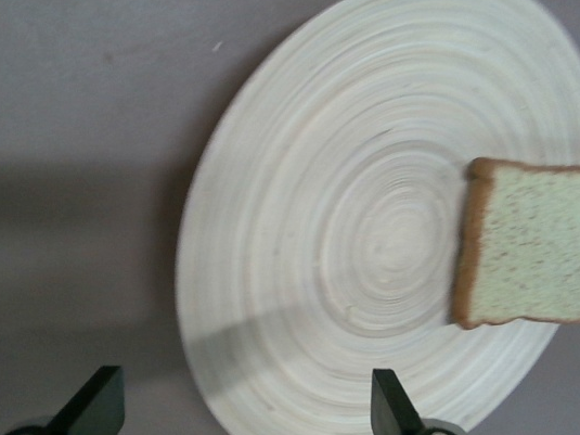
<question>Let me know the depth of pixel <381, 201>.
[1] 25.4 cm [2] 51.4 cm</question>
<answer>[1] 25.4 cm</answer>
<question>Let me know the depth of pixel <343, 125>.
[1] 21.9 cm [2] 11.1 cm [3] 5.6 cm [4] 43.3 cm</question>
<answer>[1] 21.9 cm</answer>
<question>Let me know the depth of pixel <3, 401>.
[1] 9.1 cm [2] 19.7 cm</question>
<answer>[2] 19.7 cm</answer>
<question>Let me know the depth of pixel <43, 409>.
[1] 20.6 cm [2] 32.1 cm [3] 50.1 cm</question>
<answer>[1] 20.6 cm</answer>
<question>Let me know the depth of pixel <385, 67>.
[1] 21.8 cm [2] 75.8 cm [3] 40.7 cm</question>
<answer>[1] 21.8 cm</answer>
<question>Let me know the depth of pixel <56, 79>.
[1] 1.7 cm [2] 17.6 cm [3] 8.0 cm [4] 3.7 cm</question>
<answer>[2] 17.6 cm</answer>
